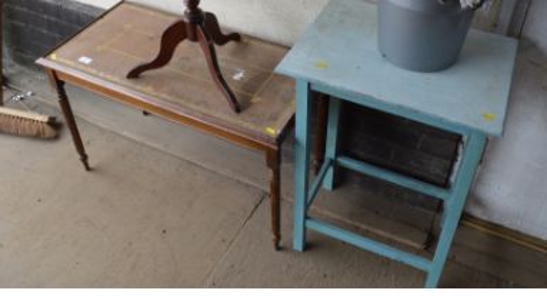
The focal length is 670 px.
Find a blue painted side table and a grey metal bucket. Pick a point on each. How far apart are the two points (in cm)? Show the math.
Blue painted side table: pixel (399, 94), depth: about 168.9 cm
Grey metal bucket: pixel (419, 29), depth: about 166.4 cm
Offset across the image: about 17.1 cm
Depth offset = 168.9 - 166.4 = 2.5 cm
Total distance = sqrt(offset across the image^2 + depth offset^2) = sqrt(17.1^2 + 2.5^2) = 17.3 cm
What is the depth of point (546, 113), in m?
1.998
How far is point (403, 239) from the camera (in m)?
2.327
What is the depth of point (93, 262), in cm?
220.4
